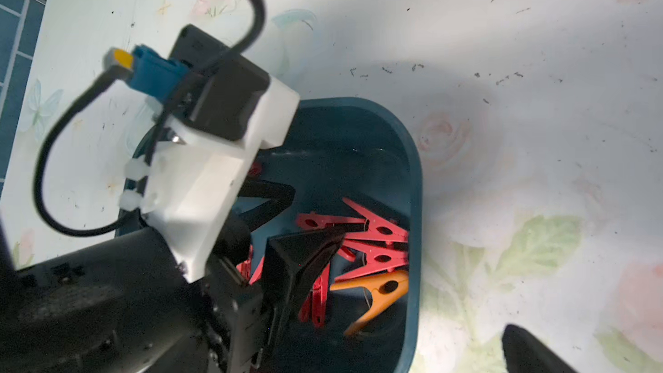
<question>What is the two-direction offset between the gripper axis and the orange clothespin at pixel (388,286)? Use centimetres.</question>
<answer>right 2.8 centimetres and down 7.6 centimetres</answer>
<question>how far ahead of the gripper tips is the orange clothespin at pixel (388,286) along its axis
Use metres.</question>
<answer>roughly 0.095 metres</answer>
